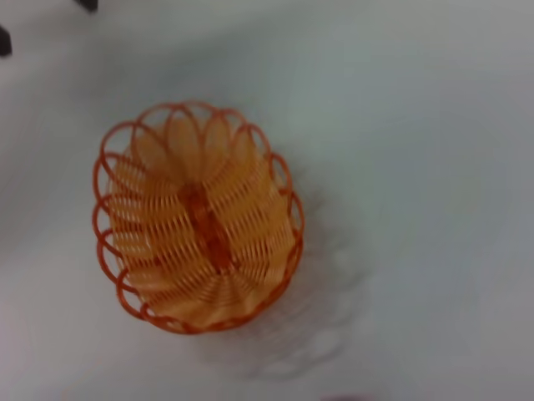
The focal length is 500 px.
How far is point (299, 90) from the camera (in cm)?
41.0
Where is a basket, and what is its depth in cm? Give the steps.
Position in the image: (201, 205)
Endpoints: (94, 231), (299, 201)
Span in pixels = √((299 − 94)² + (231 − 201)²) = 207 px
True span ≈ 15.2 cm
Depth = focal length × true span / span in pixels = 500 × 15.2 / 207 = 36.7 cm
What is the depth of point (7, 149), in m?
0.431
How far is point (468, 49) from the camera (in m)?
0.402
